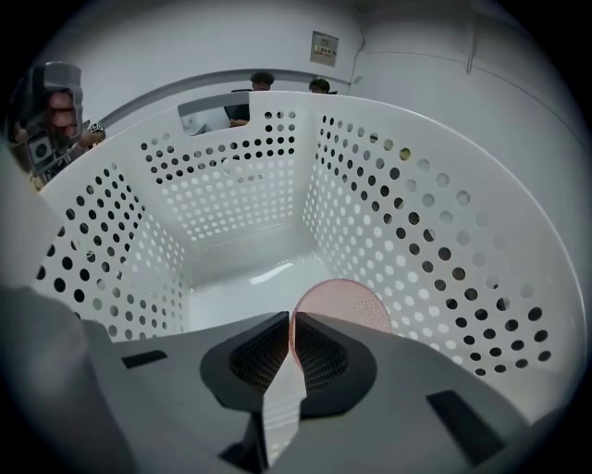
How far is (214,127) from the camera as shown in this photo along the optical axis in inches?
65.15

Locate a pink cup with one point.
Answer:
(356, 300)

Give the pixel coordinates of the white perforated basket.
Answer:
(241,193)
